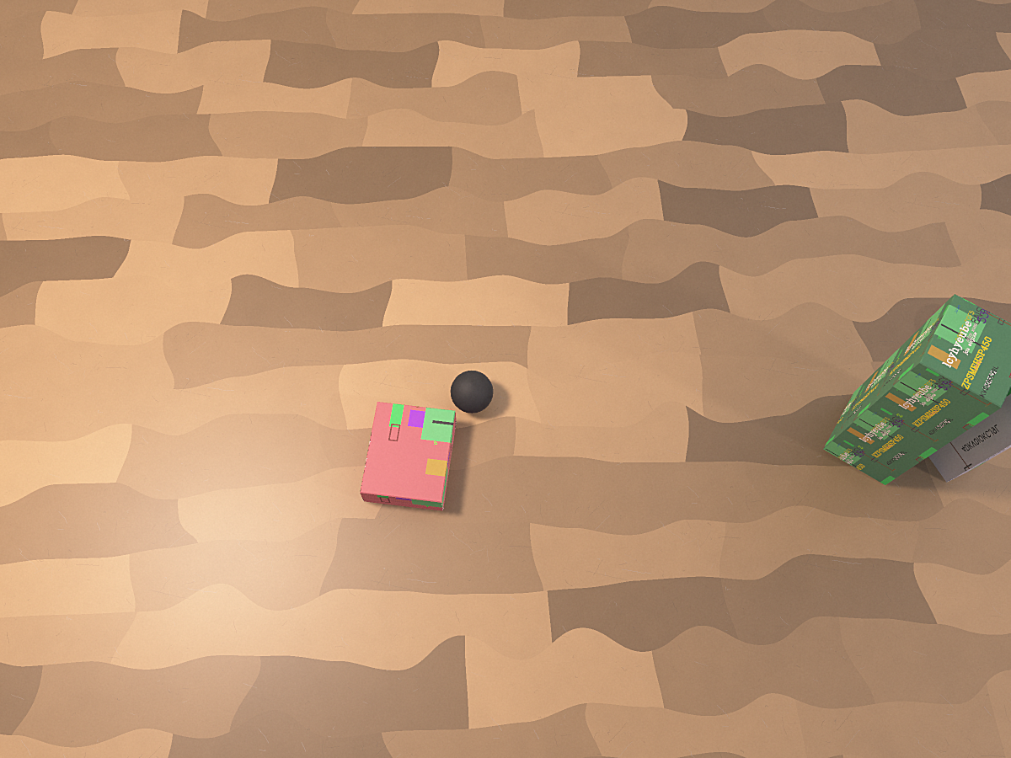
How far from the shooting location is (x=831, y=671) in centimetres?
72.3

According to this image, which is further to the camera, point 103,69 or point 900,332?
point 103,69

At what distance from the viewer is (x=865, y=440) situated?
2.452ft

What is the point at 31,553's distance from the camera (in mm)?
747

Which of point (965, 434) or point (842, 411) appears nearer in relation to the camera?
point (965, 434)

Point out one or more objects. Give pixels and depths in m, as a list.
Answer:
- box [927,392]: 0.646 m

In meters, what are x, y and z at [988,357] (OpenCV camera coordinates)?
(0.353, -0.016, 0.627)

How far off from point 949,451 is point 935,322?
173 mm

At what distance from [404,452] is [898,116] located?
67.3 cm

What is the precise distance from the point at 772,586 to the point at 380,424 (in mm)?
374

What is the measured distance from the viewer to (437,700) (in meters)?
0.707

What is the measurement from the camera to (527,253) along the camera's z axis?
2.890 ft

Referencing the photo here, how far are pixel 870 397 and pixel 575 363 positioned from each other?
26.5 cm

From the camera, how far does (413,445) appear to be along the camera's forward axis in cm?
76.4

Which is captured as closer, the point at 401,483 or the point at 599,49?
the point at 401,483

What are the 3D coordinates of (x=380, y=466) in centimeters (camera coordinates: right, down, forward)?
(-11.0, 7.7, 75.5)

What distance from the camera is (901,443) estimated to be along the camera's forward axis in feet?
2.360

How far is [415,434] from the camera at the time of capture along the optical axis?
30.24 inches
